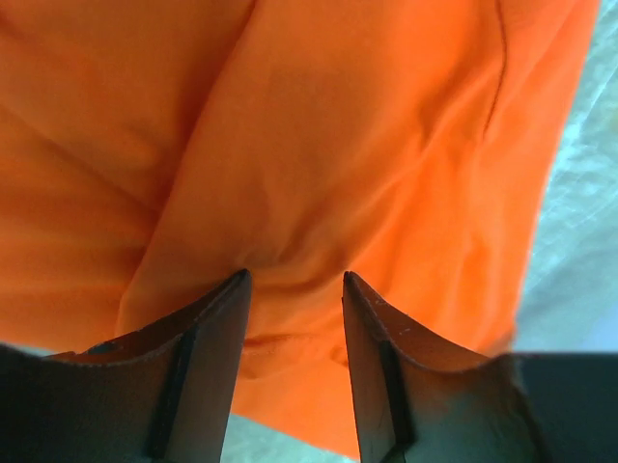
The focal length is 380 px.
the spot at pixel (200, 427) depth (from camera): 9.3 centimetres.
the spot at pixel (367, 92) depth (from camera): 12.3 centimetres.
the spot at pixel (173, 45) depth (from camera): 9.6 centimetres.
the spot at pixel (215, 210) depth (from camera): 12.4 centimetres.
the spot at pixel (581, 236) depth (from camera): 31.6 centimetres.
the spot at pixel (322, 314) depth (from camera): 18.5 centimetres.
